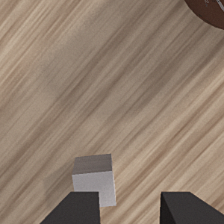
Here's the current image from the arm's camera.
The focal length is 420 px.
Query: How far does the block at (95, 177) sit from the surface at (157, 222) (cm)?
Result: Estimated: 6.4 cm.
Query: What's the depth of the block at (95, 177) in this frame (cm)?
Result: 23.7 cm or so.
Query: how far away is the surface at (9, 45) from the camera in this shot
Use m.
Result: Somewhere near 0.246 m.
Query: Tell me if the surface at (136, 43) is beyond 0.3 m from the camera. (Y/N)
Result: N
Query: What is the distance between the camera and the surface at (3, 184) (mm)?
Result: Estimated at 268 mm.
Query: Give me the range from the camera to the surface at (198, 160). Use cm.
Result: Close to 26.6 cm.
